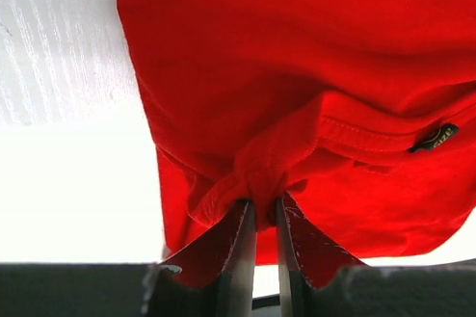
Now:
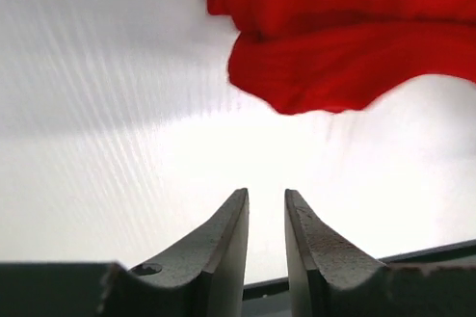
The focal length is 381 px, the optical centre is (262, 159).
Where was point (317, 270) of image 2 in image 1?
on the gripper
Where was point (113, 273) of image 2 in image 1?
on the gripper
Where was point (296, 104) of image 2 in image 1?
moved
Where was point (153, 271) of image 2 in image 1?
on the gripper
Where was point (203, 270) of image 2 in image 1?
on the gripper
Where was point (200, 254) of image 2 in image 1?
on the gripper
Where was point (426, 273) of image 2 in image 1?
on the gripper
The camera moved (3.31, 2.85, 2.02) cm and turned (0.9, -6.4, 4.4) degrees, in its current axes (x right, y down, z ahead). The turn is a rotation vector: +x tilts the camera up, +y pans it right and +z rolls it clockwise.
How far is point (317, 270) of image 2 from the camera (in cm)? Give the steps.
In image 1: it moves with the camera, so can't triangulate
Depth ≈ 7.3 cm
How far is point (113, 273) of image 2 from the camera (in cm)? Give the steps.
In image 1: it moves with the camera, so can't triangulate
Depth ≈ 3.4 cm
